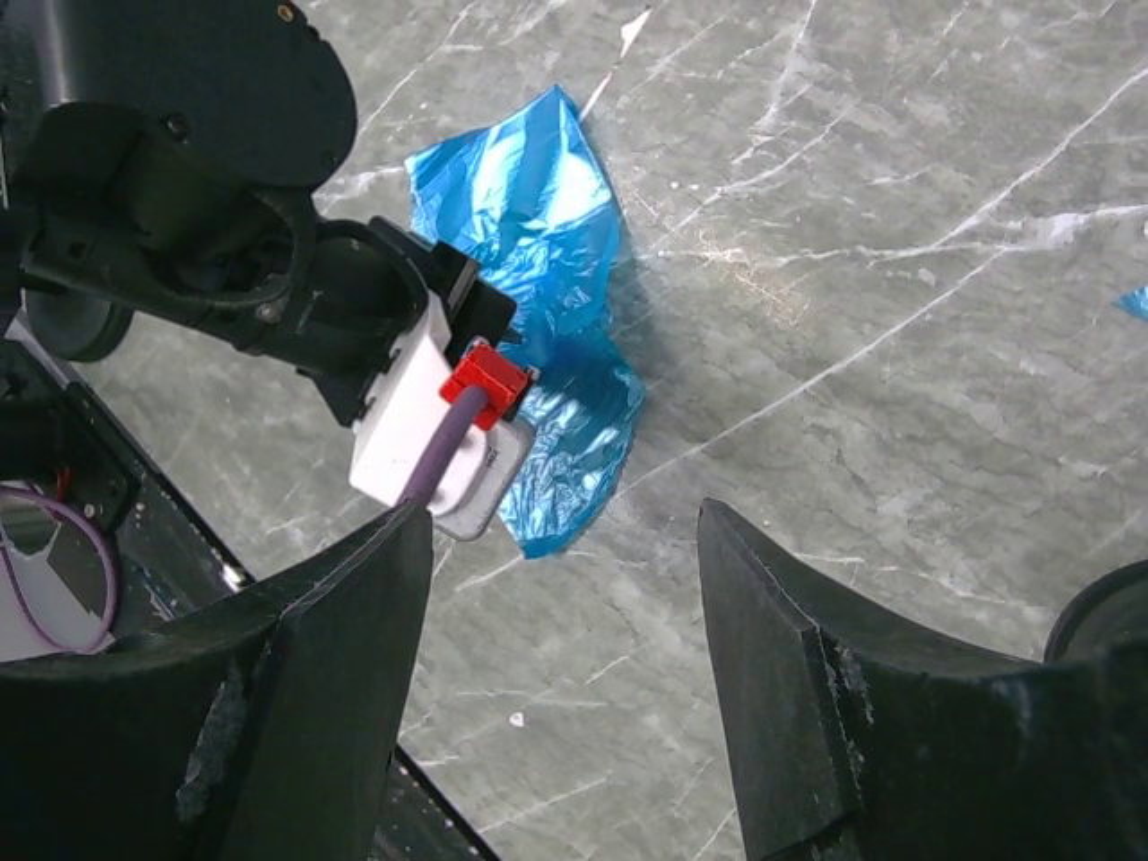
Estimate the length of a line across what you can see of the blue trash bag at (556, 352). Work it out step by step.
True size ≈ 22.2 cm
Endpoints: (488, 129), (604, 506)
Apparent size = √((604 − 488)² + (506 − 129)²) = 394 px
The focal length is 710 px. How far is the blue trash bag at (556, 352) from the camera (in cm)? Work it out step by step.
Depth = focal length × true size ÷ apparent size = 710 × 22.2 ÷ 394 = 40.0 cm
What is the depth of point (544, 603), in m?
0.39
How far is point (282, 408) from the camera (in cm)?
47.1
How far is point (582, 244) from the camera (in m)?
0.38
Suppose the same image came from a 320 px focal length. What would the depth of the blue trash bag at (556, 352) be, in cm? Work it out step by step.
Depth = focal length × true size ÷ apparent size = 320 × 22.2 ÷ 394 = 18.0 cm
